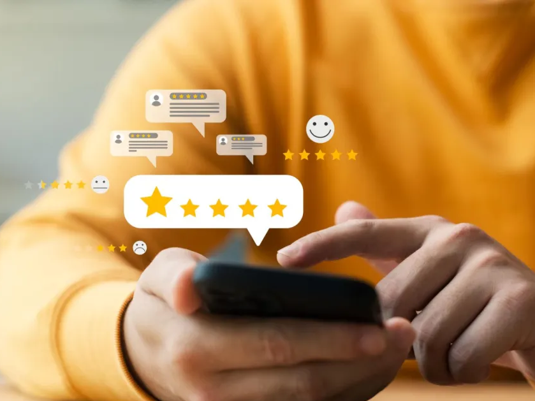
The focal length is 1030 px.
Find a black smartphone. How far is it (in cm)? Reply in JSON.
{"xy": [285, 293], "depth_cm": 58.2}
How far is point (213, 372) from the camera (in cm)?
64.7
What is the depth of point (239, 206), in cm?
86.2
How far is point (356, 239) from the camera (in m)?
0.721
